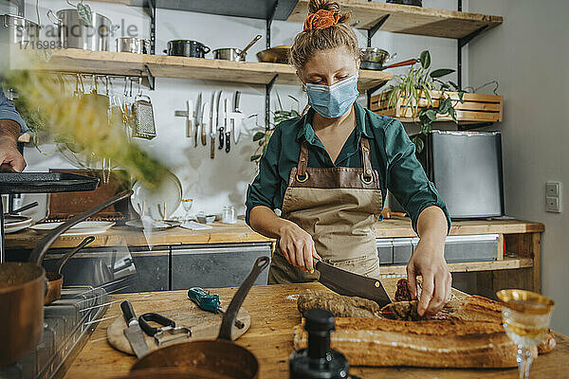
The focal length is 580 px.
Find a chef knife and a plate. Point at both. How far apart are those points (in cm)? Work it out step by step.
Chef knife: pixel (352, 283), depth ≈ 149.9 cm
Plate: pixel (78, 227), depth ≈ 207.0 cm
Difference across the image ≈ 92.4 cm
Depth difference = 207.0 − 149.9 = 57.1 cm
Distance = √(difference across the image² + depth difference²) = √(92.4² + 57.1²) = 108.6 cm
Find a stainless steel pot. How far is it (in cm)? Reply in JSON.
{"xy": [82, 30], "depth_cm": 242.9}
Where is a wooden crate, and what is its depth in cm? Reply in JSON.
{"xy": [463, 110], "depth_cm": 286.7}
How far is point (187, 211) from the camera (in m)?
2.756
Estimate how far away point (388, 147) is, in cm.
178.2
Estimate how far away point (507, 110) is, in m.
2.892
